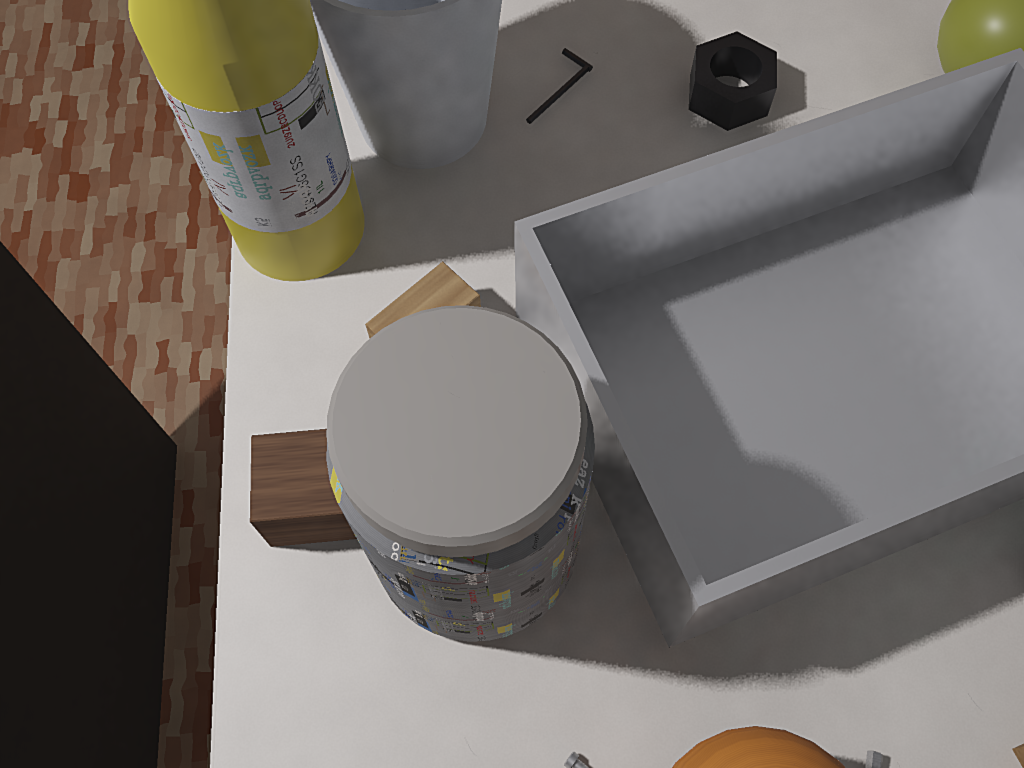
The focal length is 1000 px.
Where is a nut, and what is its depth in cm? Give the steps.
Location: (739, 65)
Edge pixels: (730, 129), (736, 31)
Size in the image = sqrt((736 - 730)^2 + (129 - 31)^2) = 98 px
Physical size: about 4.8 cm
Depth = focal length * physical size / size in the image = 1000 * 4.8 / 98 = 49.0 cm
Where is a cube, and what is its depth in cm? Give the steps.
Location: (294, 490)
Edge pixels: (294, 431), (304, 543)
Size in the image = sqrt((304 - 294)^2 + (543 - 431)^2) = 112 px
Physical size: about 4.6 cm
Depth = focal length * physical size / size in the image = 1000 * 4.6 / 112 = 41.1 cm
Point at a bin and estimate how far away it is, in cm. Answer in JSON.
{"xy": [799, 342], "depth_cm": 43.4}
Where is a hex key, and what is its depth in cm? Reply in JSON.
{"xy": [565, 87], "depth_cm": 49.4}
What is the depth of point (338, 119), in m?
0.400
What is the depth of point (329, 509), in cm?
37.2
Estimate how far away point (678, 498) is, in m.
0.405
